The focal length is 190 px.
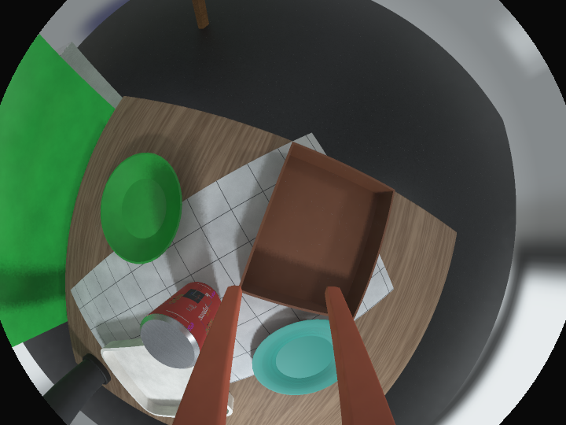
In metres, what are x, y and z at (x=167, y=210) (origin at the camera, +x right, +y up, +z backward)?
(-0.167, 0.003, -0.239)

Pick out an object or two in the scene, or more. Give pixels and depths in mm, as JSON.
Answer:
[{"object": "tray", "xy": [317, 234], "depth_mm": 265}, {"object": "can", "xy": [180, 325], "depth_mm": 126}, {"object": "plate", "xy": [296, 359], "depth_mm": 245}]

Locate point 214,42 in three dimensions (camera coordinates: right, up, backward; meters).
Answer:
(-0.608, 1.505, -1.102)

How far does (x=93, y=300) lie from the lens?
8.14 inches

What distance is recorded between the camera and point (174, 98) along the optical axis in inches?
40.52

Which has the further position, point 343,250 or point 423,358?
point 423,358

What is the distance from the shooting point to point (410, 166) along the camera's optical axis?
1.21m

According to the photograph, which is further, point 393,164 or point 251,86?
point 393,164

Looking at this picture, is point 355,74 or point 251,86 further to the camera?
point 355,74

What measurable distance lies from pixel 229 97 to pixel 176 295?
1.27 metres

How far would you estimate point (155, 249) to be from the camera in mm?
221

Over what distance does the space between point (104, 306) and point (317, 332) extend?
1.299 ft

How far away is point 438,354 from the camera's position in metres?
1.15

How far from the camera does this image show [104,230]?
0.668 ft

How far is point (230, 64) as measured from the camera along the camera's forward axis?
1.10 m

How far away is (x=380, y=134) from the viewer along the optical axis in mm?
1190

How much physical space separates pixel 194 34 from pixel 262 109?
1.27 meters

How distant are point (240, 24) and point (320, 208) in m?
2.09
